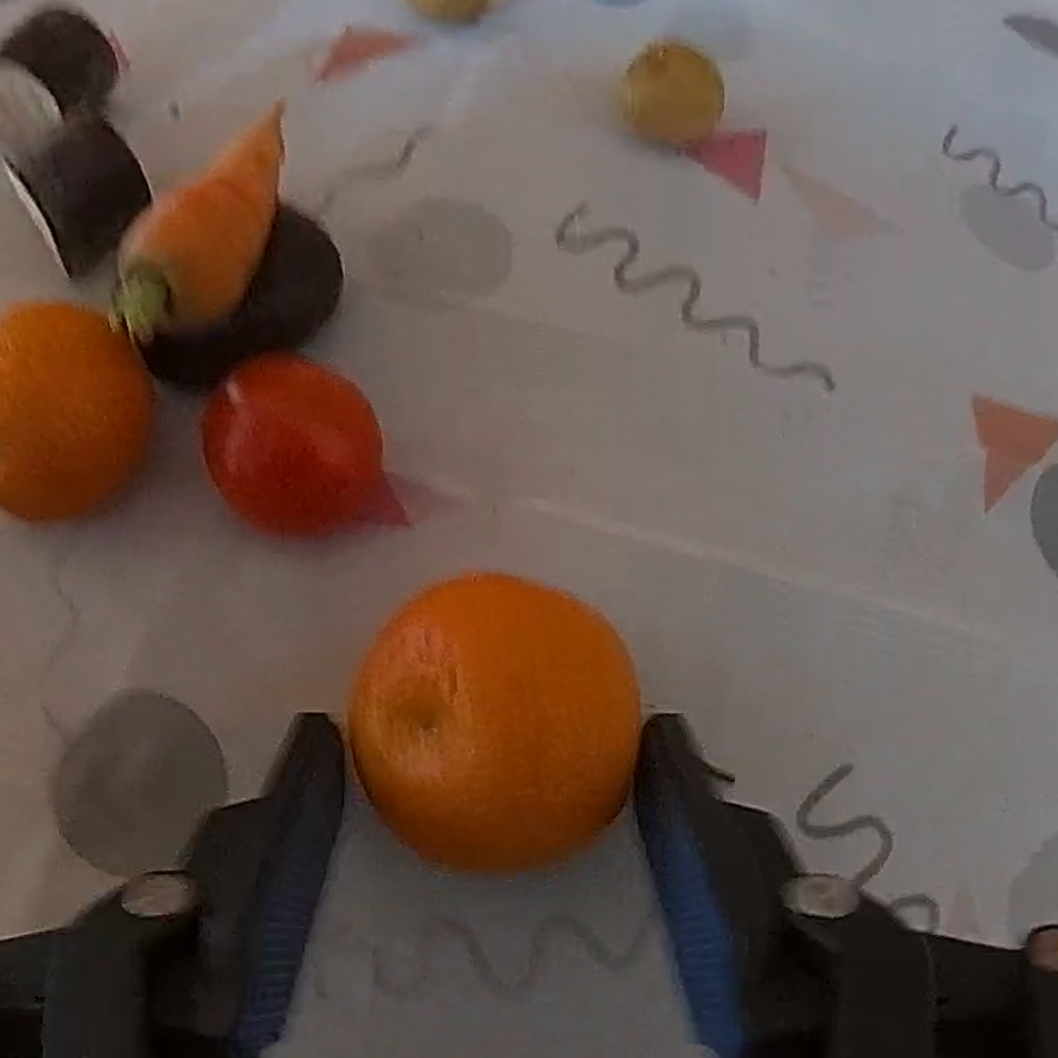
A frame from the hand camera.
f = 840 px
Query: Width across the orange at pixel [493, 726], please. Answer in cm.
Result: 3.8 centimeters
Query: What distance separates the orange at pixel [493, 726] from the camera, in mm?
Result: 100 millimeters
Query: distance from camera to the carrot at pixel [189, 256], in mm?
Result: 122 millimeters
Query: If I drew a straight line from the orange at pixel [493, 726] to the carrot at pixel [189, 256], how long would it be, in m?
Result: 0.084 meters
